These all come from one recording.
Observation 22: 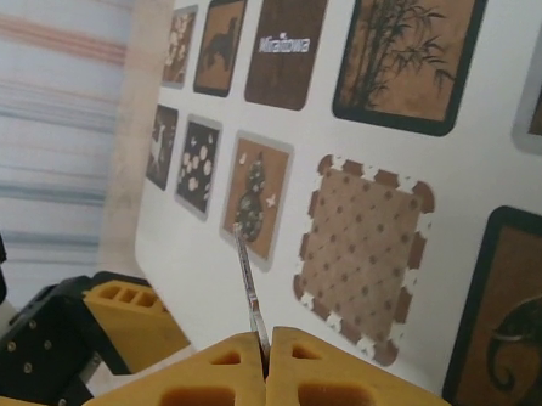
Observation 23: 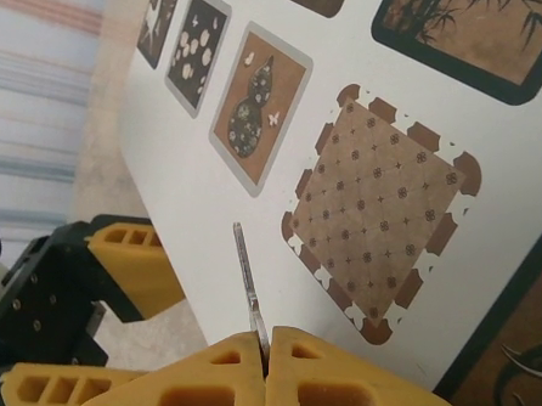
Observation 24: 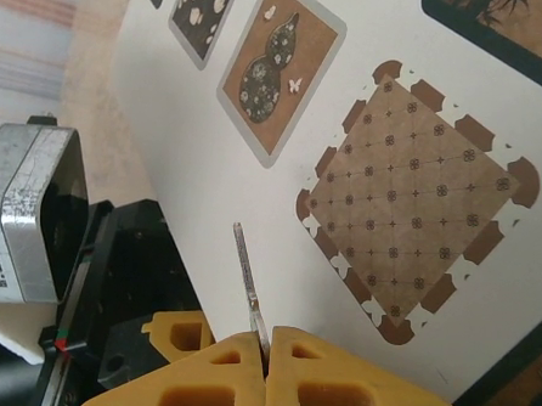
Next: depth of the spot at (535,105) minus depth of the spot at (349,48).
-1.2 inches

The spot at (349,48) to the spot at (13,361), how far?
6.6 inches

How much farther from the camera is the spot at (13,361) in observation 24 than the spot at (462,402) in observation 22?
3.8 inches

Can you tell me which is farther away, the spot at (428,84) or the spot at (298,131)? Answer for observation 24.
the spot at (298,131)

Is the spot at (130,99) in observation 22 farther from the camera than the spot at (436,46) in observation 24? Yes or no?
yes

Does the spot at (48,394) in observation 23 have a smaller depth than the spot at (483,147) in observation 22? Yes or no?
no

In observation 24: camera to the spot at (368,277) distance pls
3.7 inches

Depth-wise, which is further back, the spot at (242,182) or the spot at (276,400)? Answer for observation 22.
the spot at (242,182)

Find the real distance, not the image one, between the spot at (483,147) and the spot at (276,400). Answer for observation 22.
2.2 inches

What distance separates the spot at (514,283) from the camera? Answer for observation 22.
3.1 inches

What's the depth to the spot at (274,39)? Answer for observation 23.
5.0 inches

